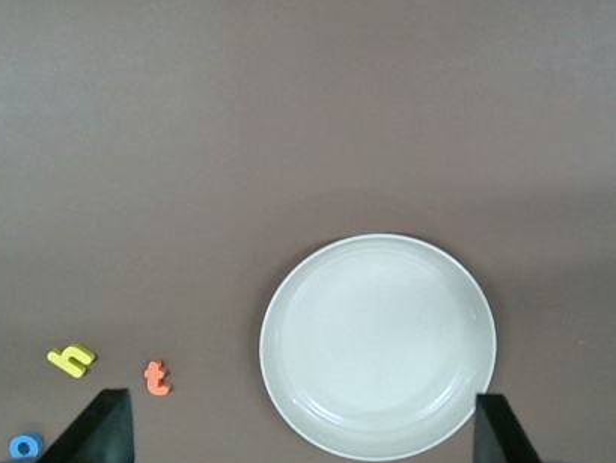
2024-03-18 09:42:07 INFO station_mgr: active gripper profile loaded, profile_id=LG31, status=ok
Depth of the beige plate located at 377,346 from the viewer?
Somewhere near 511 mm.
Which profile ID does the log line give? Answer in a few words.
LG31
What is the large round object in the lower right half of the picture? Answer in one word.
Plate
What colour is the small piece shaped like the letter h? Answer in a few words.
Yellow
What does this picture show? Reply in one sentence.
A plain round dish and three small colourful letter-shaped pieces lie on a brownish-grey surface, with dark gripper fingers at the bottom edge.
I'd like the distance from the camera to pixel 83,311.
It's roughly 519 mm from the lens.
